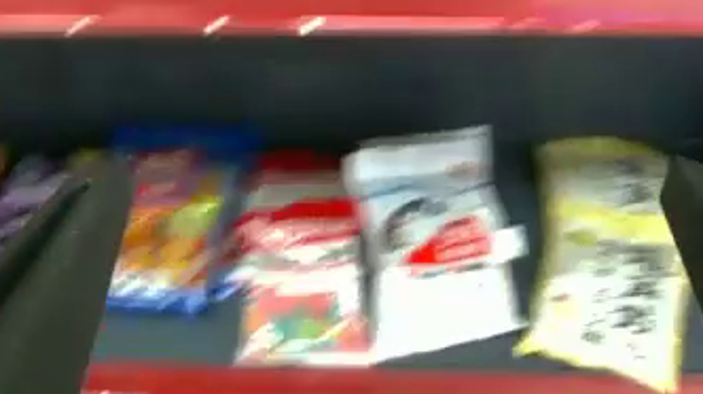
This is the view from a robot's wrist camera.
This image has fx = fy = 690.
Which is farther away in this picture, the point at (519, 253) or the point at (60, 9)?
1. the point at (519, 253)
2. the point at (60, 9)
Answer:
1. the point at (519, 253)
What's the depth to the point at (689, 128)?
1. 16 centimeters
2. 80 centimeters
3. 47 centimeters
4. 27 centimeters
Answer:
2. 80 centimeters
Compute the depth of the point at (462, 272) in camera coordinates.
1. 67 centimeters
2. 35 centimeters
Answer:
1. 67 centimeters
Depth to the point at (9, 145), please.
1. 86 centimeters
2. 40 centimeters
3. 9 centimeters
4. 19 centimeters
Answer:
1. 86 centimeters
